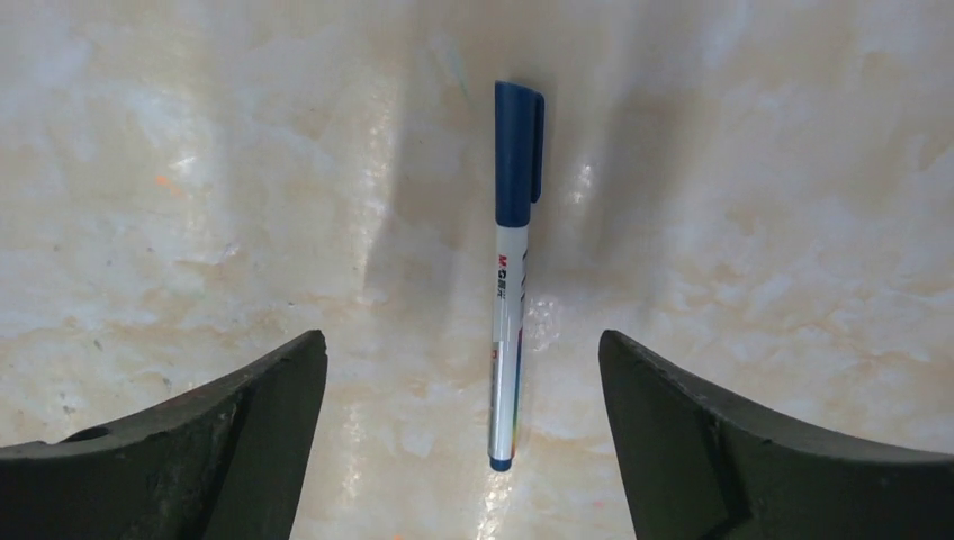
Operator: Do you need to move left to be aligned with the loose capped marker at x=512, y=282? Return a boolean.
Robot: false
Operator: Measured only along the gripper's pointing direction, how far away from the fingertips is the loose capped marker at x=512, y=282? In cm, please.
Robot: 2.0 centimetres
